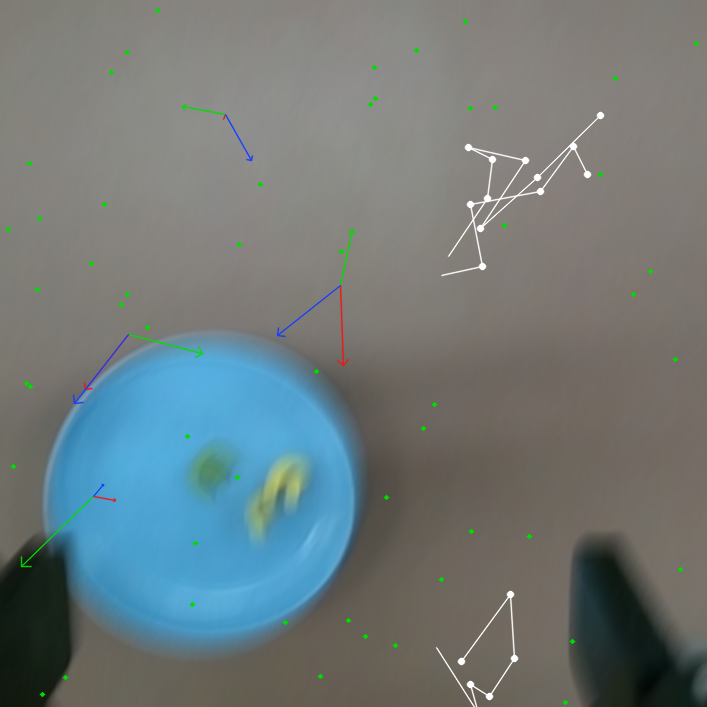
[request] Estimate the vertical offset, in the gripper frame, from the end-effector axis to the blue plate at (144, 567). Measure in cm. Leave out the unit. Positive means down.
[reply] 18.9
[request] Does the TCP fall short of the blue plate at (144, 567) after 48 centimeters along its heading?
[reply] No.
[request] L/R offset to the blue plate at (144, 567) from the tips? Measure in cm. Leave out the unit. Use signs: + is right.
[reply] -14.6
